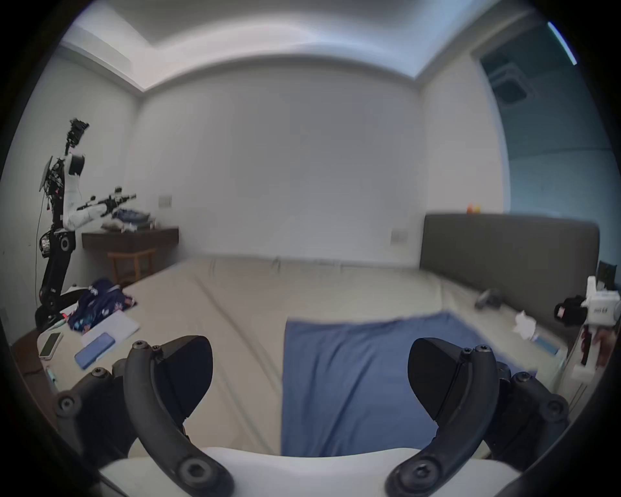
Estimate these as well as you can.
In the depth comparison of the spot at pixel [371, 176] and the spot at pixel [458, 231], the closer one is the spot at pixel [458, 231].
In the depth comparison of the spot at pixel [273, 397] and the spot at pixel [387, 208], the closer one is the spot at pixel [273, 397].
From the spot at pixel [321, 150] to the spot at pixel [371, 176] it is 1.5 ft.
From the lens, the spot at pixel [321, 150] is about 4.5 ft away.
The estimated depth of the spot at pixel [266, 254] from the camera is 4.9 ft.
The spot at pixel [458, 231] and the spot at pixel [314, 192] sit about 3.7 ft from each other.
